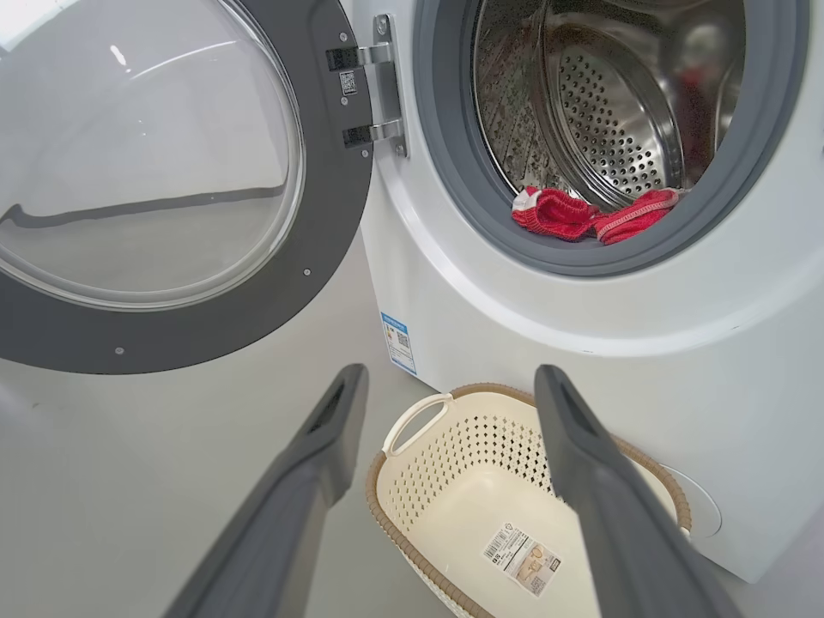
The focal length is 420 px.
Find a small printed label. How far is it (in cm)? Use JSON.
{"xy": [516, 552], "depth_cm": 50.9}
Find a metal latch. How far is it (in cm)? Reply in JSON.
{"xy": [348, 58], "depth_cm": 41.6}
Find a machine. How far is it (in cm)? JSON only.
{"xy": [153, 151], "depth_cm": 36.6}
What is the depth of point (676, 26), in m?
0.539
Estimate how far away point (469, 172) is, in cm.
47.8
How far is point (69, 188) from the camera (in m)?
0.337
